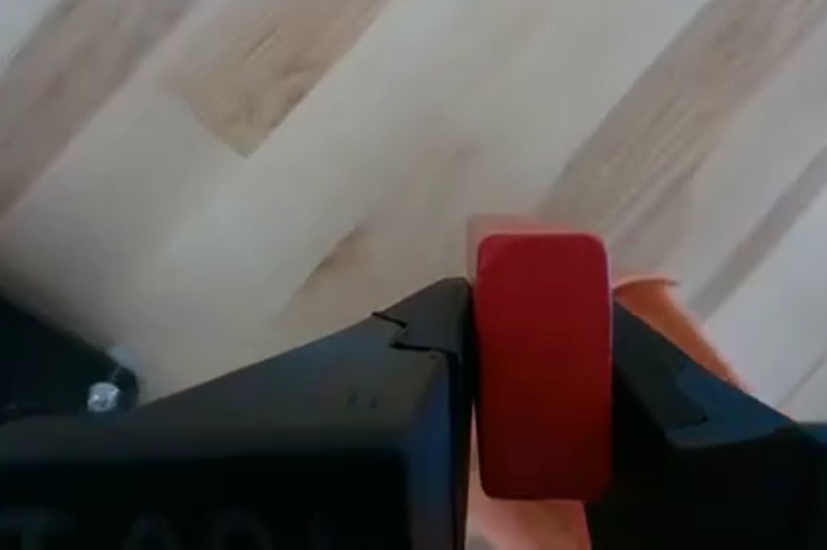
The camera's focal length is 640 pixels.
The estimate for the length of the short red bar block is 1.2 inches.
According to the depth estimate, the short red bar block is 2.9 inches from the camera.
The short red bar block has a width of 0.6 inches.
